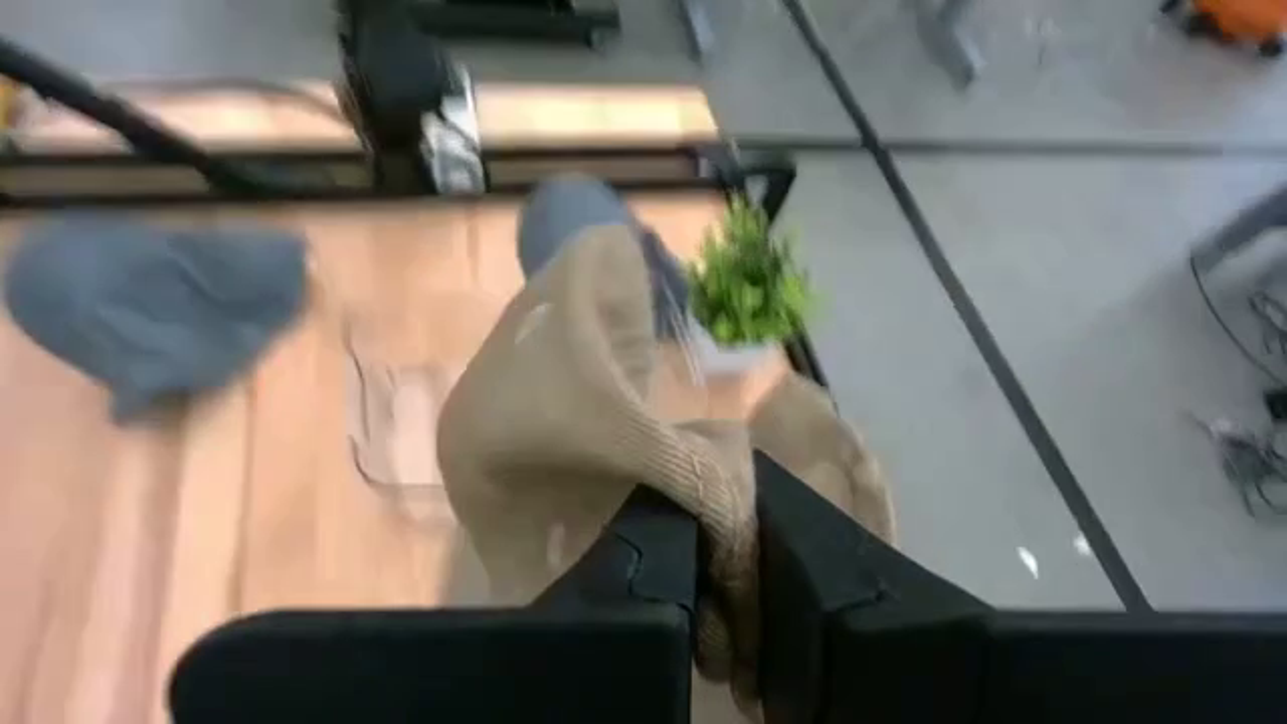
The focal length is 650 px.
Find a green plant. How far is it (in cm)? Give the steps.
Pixel: (749, 282)
Edge pixels: (704, 241), (794, 331)
Size in pixels = sqrt((794 - 704)**2 + (331 - 241)**2) = 127 px
Actual size ~ 10.9 cm
Distance from the camera = focal length * actual size / size in pixels = 650 * 10.9 / 127 = 55.8 cm
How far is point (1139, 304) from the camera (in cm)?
214.5
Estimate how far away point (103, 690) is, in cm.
41.7
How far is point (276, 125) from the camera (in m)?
0.702
